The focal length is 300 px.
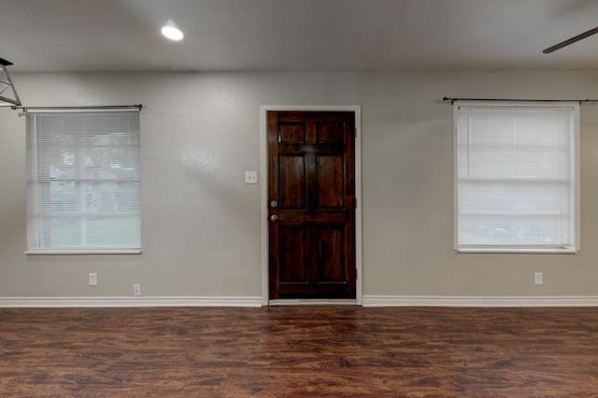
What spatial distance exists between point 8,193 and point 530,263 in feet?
17.9

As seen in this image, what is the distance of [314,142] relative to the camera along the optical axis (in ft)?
10.3

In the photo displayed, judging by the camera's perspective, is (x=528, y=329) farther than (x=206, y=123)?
No

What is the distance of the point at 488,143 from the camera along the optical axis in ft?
10.1

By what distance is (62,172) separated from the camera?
3.28m

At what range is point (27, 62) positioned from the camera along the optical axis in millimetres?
2942

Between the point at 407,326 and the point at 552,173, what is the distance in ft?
7.29

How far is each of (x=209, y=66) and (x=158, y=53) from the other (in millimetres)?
469

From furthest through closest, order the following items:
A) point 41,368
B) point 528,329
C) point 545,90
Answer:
point 545,90, point 528,329, point 41,368

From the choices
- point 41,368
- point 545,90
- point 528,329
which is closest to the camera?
point 41,368

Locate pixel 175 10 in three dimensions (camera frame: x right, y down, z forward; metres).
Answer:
(-0.84, -1.28, 2.07)

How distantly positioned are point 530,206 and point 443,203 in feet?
3.07

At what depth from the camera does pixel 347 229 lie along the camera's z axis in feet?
10.4

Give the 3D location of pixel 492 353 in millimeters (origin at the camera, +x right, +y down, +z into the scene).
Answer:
(1430, 1136, 2185)

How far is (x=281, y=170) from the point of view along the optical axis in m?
3.16

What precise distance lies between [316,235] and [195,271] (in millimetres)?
1317

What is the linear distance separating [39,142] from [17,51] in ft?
3.04

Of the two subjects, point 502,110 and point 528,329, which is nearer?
point 528,329

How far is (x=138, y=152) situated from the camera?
3240mm

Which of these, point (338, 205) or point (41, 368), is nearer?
point (41, 368)

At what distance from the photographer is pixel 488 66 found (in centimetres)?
292

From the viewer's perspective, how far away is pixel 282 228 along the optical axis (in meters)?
3.19

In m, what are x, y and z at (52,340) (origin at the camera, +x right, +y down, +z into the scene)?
(-1.99, 1.14, 2.55)
